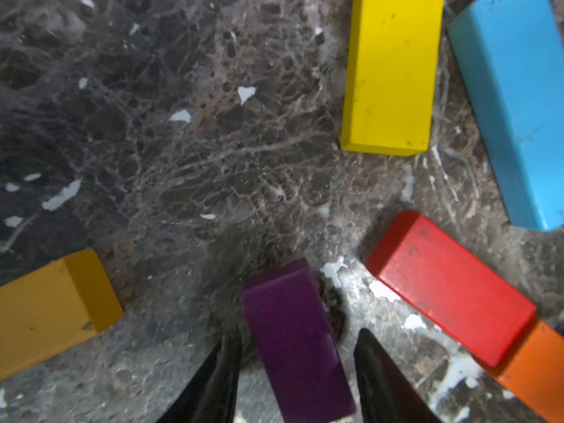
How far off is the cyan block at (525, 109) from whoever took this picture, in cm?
Approx. 8.4 cm
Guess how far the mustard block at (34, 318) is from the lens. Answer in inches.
Approx. 3.6 in
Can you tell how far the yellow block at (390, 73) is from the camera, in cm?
Approx. 8.4 cm
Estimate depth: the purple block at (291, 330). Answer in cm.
Approx. 9.2 cm
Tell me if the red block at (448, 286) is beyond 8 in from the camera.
No
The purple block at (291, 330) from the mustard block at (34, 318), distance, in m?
Approx. 0.093 m
